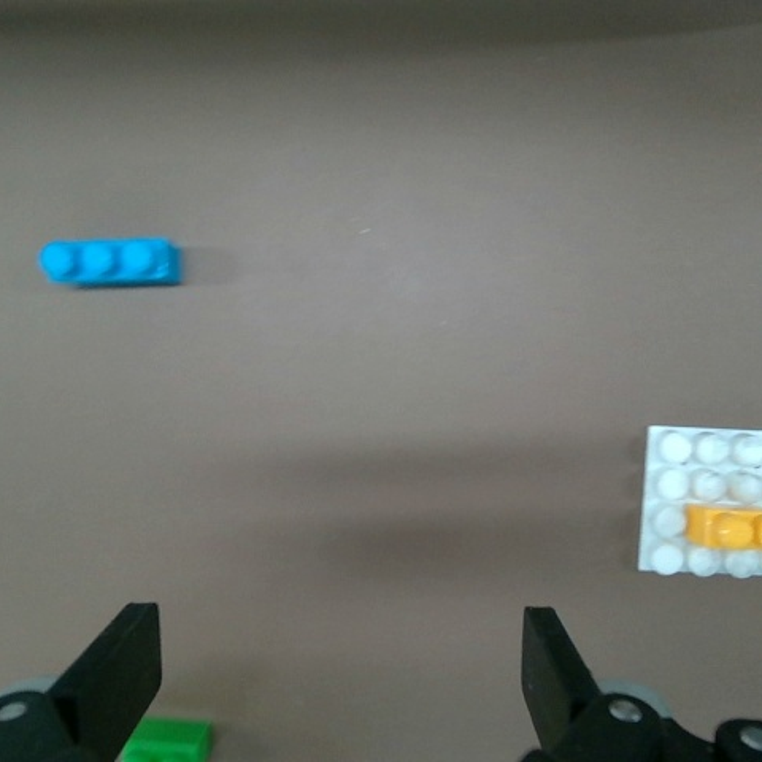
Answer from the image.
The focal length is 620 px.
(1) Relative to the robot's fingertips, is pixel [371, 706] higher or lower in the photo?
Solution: Lower.
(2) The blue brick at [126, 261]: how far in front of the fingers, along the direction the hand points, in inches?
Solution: Around 13.0 in.
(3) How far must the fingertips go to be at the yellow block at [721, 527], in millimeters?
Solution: Around 425 mm.
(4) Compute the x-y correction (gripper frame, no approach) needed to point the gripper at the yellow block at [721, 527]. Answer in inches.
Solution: Right by 10.9 in / down by 3.0 in.
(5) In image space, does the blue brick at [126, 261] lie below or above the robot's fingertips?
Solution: Above.
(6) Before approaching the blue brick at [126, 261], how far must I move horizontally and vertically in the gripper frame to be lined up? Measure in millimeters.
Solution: Left by 192 mm / up by 134 mm.
